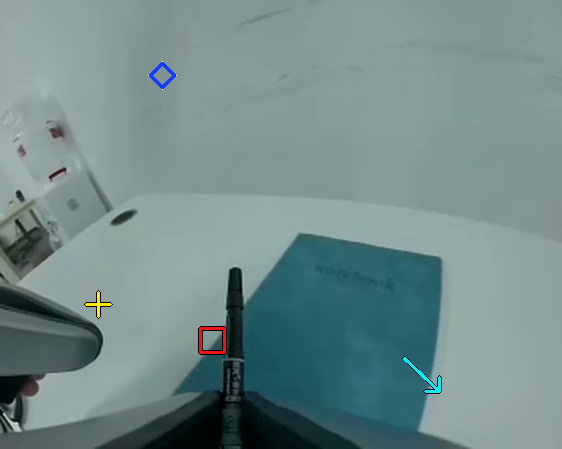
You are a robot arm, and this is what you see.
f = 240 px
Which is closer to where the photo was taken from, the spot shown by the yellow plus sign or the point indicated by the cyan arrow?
The point indicated by the cyan arrow.
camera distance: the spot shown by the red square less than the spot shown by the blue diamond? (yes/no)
Yes.
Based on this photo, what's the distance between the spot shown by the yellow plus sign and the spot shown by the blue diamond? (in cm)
About 64.1 centimetres.
